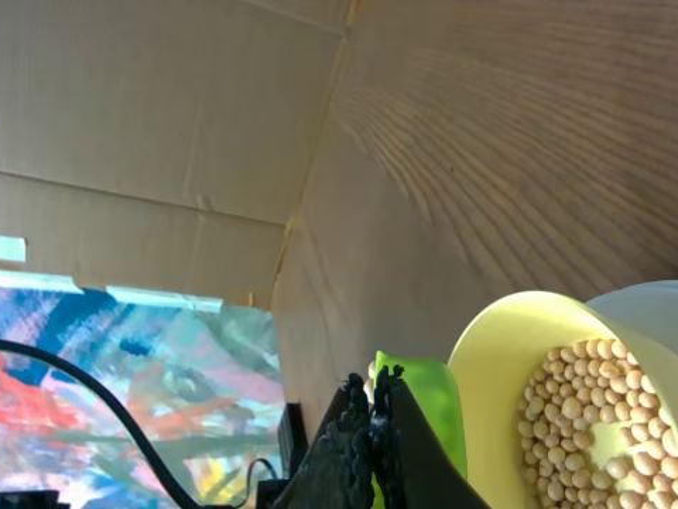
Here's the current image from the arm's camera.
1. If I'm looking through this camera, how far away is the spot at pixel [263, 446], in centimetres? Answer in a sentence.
From the viewpoint of this photo, the spot at pixel [263, 446] is 126.8 cm away.
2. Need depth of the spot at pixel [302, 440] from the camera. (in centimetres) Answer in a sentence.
From the viewpoint of this photo, the spot at pixel [302, 440] is 65.0 cm away.
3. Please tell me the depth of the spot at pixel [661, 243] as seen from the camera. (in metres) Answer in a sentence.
Measured from the camera, the spot at pixel [661, 243] is 0.206 m away.
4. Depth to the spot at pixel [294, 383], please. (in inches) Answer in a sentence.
The z-distance from the camera to the spot at pixel [294, 383] is 29.3 in.
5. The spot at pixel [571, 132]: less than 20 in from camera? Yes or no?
yes
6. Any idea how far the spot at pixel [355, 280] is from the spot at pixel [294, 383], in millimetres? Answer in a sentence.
Measured point to point, the spot at pixel [355, 280] and the spot at pixel [294, 383] are 266 mm apart.
